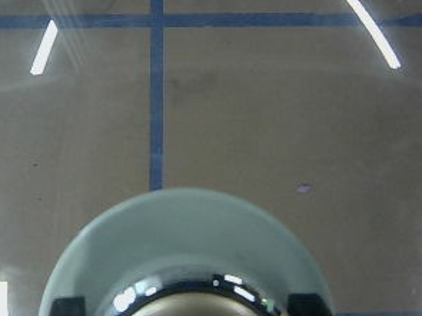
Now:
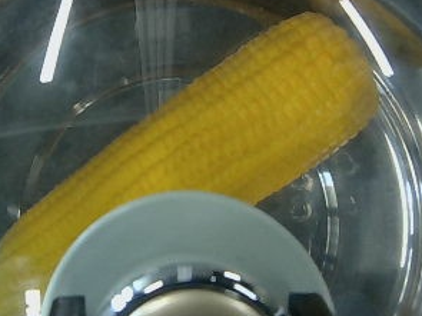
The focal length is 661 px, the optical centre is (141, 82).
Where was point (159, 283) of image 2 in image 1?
moved
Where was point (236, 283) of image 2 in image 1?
moved
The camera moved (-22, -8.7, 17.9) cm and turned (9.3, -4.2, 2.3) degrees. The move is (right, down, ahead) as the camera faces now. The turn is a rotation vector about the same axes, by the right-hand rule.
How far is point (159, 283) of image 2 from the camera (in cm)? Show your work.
Same point in image 1: it moved, so can't triangulate
Depth ≈ 13.8 cm
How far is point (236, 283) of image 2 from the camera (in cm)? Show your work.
Same point in image 1: it moved, so can't triangulate
Depth ≈ 13.7 cm
